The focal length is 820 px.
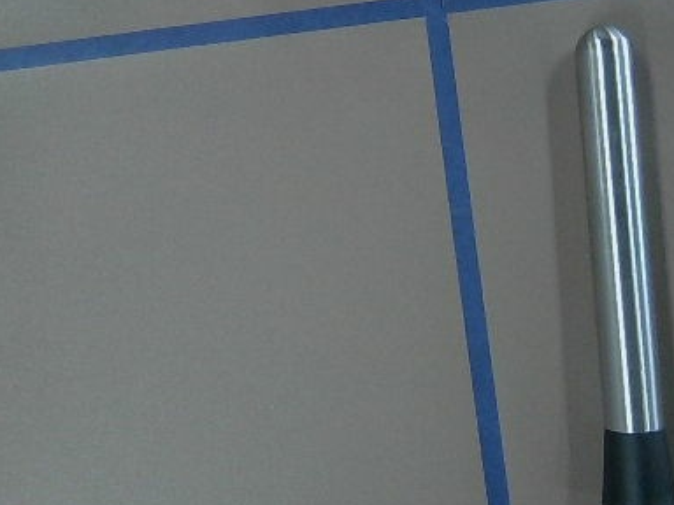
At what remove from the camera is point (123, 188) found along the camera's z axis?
374 mm

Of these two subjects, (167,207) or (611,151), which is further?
(167,207)

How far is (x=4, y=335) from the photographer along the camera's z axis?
0.381 m

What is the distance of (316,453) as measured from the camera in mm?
375

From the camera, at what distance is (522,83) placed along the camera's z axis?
359 mm

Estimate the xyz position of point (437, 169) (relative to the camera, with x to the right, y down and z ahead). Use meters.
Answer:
(0.045, -0.037, 0.364)

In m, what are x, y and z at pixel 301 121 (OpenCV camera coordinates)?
(-0.016, -0.059, 0.367)

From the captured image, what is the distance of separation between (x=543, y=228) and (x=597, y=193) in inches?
1.15

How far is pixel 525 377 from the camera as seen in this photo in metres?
0.366

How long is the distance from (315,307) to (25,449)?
0.481 ft

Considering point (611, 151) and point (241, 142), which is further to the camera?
point (241, 142)

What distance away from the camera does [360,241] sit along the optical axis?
0.368 meters

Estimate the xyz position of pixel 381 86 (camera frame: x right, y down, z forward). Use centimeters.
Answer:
(2.0, -7.4, 36.4)

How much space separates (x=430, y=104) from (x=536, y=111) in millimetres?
47

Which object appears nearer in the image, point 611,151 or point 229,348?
point 611,151

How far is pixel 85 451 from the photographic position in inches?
15.02

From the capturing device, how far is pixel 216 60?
0.368 m

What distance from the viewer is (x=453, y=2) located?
359 millimetres

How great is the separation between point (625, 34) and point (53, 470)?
0.325 metres

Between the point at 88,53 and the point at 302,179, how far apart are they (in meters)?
0.111

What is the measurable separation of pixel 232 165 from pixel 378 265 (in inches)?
3.13
